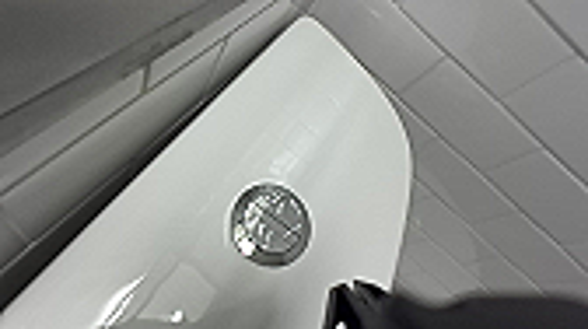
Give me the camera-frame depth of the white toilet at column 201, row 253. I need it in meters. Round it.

0.19 m

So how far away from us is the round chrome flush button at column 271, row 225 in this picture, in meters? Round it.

0.22 m

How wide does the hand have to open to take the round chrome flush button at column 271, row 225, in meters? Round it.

0.06 m

